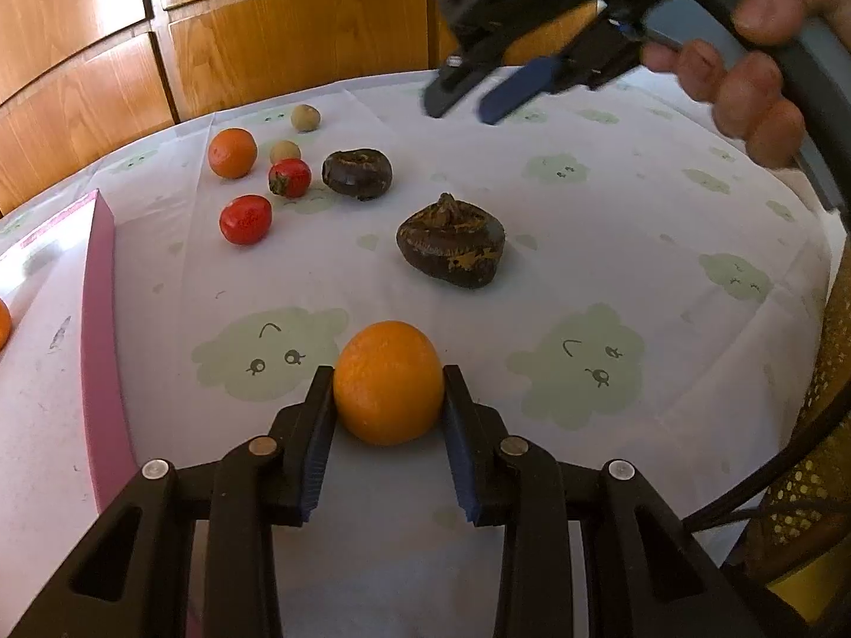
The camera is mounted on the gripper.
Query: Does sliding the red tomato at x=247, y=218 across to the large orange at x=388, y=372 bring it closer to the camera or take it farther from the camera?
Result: Closer.
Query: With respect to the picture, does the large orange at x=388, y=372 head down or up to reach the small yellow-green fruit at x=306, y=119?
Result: Up.
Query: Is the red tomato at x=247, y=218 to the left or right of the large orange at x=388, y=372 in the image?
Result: Left.
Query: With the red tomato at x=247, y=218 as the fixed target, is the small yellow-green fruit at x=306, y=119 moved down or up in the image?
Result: Down.
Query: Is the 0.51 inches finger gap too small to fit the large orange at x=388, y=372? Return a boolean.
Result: True
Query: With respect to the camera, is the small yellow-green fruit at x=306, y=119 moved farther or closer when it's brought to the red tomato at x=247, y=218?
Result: Closer.
